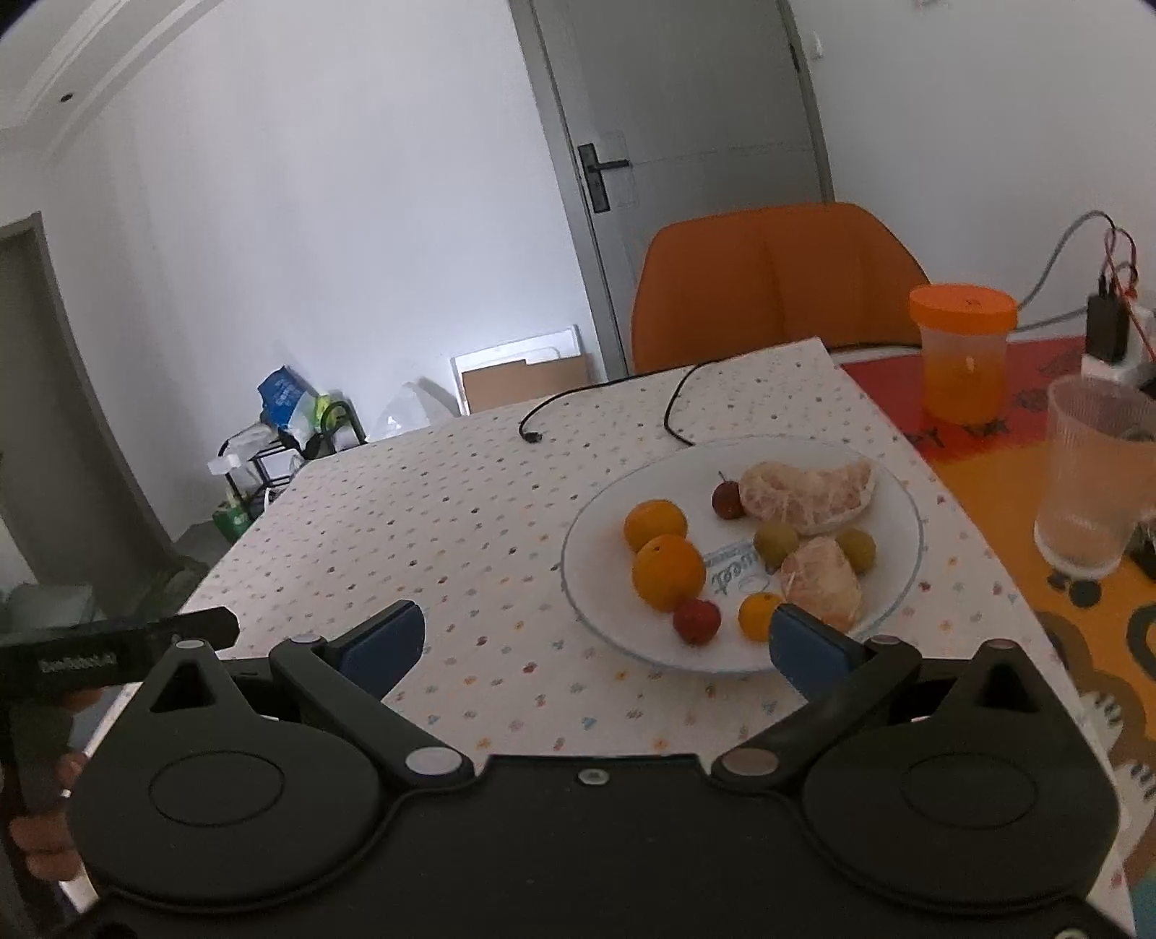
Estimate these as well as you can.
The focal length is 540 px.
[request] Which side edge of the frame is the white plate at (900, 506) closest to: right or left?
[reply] right
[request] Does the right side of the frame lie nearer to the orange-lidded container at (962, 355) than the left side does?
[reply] yes
